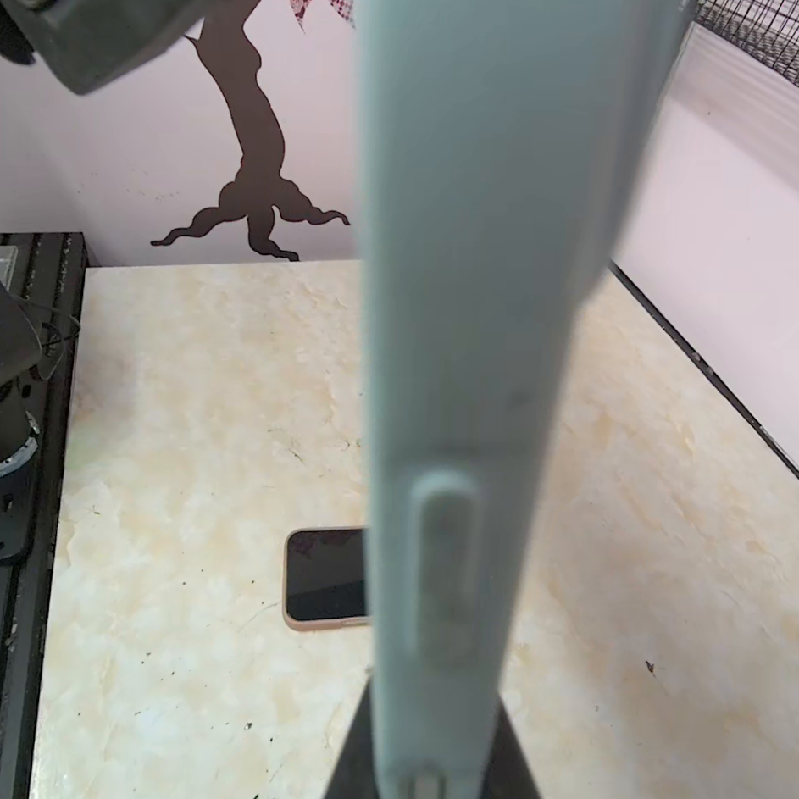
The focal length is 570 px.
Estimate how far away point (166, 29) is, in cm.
9.1
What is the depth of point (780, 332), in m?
0.675
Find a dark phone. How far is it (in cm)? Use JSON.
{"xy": [324, 590], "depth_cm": 42.1}
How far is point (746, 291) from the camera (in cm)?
71.1
